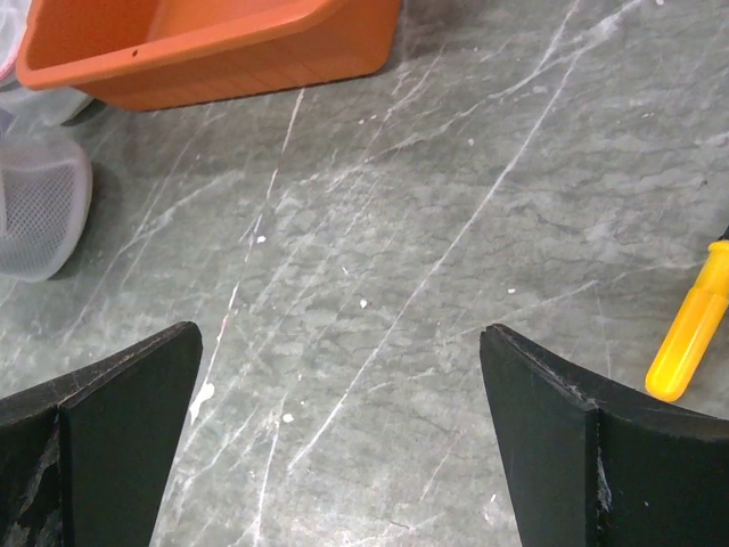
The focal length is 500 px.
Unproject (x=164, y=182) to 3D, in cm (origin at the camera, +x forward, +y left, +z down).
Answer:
(47.5, 19.4, -8.8)

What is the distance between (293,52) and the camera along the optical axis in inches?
13.96

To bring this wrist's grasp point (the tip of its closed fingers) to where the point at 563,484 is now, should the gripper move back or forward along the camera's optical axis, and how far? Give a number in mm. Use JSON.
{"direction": "back", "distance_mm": 59}

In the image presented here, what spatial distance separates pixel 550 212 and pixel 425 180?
88mm

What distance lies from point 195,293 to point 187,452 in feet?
0.42

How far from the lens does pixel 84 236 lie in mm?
512

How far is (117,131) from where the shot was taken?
538 millimetres

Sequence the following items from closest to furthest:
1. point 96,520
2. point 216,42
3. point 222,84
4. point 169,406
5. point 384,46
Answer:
point 96,520
point 169,406
point 216,42
point 384,46
point 222,84

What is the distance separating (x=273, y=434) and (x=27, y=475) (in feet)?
0.93

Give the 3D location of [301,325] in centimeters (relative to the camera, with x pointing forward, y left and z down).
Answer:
(35.7, 4.6, 3.7)

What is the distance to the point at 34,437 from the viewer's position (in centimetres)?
7.4

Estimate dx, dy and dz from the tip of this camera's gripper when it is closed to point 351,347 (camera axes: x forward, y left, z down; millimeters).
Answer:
(185, 1, 31)

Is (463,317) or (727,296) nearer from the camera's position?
(727,296)

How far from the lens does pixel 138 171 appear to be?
50.0 centimetres

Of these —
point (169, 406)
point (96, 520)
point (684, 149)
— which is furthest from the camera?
point (684, 149)

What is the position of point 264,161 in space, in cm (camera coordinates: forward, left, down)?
(42.0, 8.5, -9.6)

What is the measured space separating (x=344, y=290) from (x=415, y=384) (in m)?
0.08

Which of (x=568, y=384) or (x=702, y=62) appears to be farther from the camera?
(x=702, y=62)

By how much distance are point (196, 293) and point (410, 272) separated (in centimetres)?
19.3

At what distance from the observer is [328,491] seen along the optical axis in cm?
31.3

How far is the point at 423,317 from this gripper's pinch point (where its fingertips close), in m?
0.17

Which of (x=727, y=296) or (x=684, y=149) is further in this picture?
(x=684, y=149)

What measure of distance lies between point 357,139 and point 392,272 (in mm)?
115

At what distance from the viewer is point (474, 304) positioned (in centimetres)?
30.3

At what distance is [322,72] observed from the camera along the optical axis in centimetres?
38.6

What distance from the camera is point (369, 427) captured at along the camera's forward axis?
312 mm

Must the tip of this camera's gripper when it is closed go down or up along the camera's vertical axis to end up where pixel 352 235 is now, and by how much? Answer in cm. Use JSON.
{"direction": "up", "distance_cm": 4.6}
